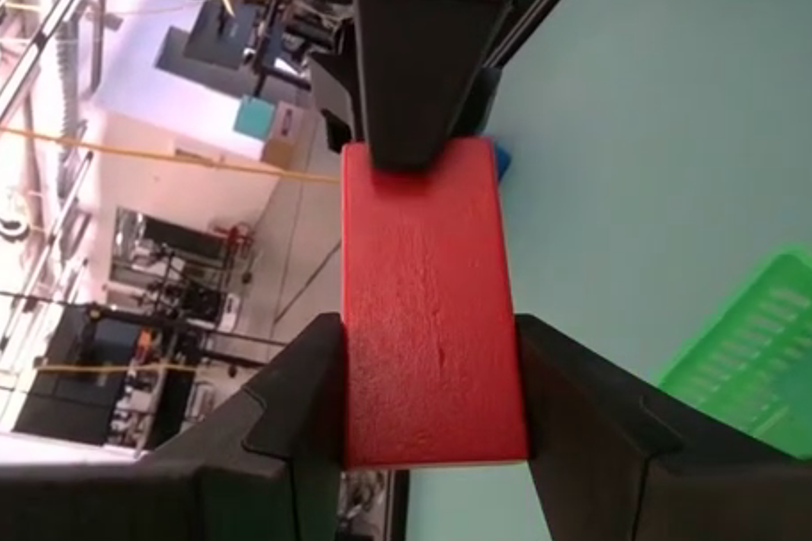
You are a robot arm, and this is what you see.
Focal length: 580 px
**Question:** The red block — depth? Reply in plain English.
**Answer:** 9.1 centimetres.

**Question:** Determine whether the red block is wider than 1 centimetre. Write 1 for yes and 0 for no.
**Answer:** 1

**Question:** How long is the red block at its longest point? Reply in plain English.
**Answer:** Around 5.2 centimetres, longest side.

